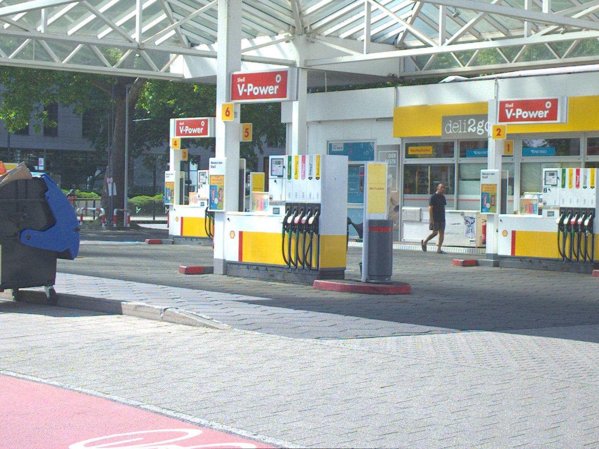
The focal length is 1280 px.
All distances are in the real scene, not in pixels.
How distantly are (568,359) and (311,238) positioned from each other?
9063 millimetres

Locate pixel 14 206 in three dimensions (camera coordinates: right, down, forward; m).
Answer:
(-3.12, -0.20, 14.05)

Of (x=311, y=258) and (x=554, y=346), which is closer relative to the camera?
(x=554, y=346)

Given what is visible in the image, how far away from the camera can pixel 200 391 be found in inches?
359

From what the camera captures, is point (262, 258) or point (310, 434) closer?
point (310, 434)

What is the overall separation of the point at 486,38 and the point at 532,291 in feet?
59.9

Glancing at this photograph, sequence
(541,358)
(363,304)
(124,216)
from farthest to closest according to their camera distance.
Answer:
(124,216), (363,304), (541,358)

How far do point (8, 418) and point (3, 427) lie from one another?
0.32 meters

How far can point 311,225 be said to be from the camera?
19.2 meters

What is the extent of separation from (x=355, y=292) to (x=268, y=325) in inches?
200

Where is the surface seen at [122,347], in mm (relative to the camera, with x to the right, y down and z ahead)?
(-1539, 1066, 11179)

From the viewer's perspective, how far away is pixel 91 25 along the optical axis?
37193mm

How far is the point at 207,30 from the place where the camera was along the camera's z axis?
129ft

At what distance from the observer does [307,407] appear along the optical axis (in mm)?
8379

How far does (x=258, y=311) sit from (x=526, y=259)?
1106 cm

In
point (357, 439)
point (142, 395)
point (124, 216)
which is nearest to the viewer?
point (357, 439)

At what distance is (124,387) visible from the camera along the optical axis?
919 cm

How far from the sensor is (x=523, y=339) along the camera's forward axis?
482 inches

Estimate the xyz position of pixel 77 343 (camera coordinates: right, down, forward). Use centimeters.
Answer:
(-197, 105, 1139)

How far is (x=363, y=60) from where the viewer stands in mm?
34864

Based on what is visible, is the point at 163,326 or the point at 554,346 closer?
the point at 554,346

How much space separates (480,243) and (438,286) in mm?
11971

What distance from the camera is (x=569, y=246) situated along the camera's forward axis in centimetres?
2401
